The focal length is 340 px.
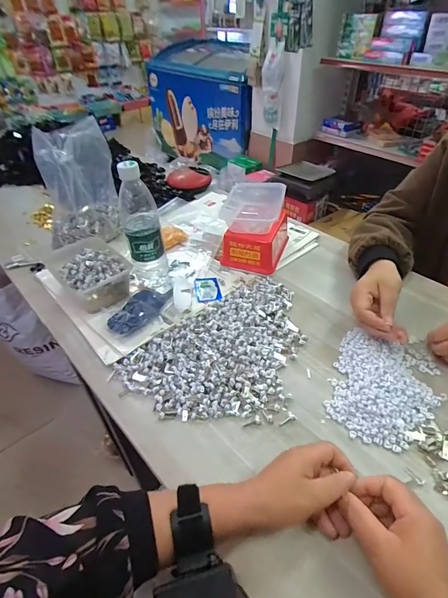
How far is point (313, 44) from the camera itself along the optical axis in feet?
5.638

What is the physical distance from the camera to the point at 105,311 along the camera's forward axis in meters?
0.590

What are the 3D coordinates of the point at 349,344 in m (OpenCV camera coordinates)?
(0.200, 0.072, 0.544)

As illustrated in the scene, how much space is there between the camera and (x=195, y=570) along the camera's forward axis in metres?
0.305

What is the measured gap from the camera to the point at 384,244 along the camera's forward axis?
0.610 metres

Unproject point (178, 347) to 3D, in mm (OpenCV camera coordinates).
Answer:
(-70, 76, 535)

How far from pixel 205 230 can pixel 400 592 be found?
0.713 metres

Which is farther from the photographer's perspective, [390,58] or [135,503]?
[390,58]

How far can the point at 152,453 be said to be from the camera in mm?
420

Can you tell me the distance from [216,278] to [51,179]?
14.02 inches

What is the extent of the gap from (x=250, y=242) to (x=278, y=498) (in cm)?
44.2

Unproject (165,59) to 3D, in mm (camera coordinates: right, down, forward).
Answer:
(-392, -1615, 2306)

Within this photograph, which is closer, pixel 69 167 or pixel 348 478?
pixel 348 478

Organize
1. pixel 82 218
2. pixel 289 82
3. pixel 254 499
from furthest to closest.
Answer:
pixel 289 82 → pixel 82 218 → pixel 254 499

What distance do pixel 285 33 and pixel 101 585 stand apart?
2.094 metres

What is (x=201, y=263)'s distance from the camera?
2.326 ft

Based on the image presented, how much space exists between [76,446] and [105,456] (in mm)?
477

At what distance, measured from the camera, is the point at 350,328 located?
569 mm

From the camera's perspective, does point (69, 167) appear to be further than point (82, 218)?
No

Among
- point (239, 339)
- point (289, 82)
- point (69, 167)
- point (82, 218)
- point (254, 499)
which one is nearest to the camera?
point (254, 499)

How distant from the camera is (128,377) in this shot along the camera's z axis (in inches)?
20.04

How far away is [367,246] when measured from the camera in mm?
626

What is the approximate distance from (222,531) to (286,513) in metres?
0.063
